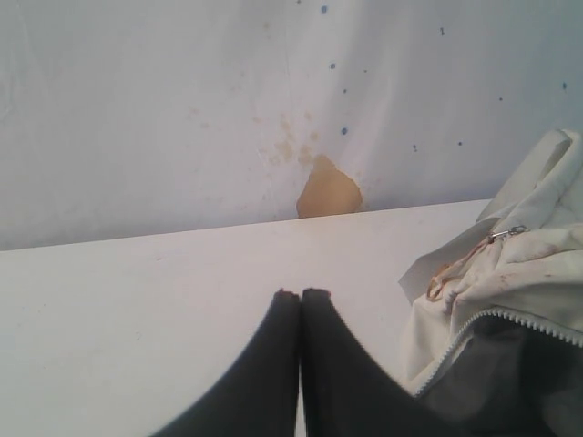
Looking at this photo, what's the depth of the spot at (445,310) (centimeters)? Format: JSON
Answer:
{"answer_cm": 31.9}
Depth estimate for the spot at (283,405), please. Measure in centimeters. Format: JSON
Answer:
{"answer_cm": 6.8}
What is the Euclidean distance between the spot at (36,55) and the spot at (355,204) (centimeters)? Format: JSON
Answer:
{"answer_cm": 57.4}
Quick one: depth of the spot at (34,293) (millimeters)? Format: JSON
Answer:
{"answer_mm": 643}
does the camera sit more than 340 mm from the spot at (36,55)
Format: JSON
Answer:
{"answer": true}
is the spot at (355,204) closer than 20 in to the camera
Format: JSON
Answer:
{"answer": false}
